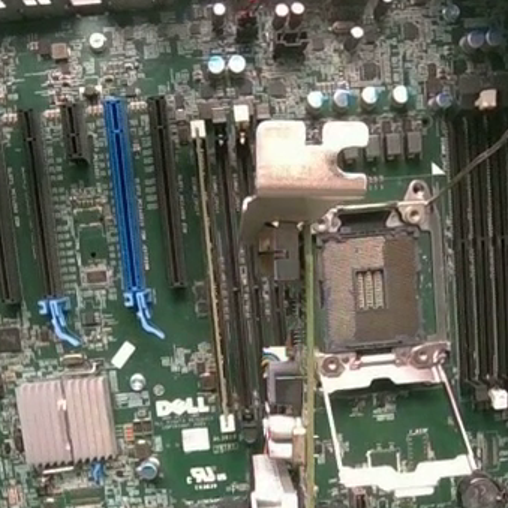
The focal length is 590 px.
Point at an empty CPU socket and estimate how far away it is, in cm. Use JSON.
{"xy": [367, 280], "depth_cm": 29.4}
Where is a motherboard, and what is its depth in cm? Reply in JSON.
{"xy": [174, 349], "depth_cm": 29.6}
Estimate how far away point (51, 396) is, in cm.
28.9
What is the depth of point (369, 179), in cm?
29.0
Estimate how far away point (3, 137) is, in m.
0.281
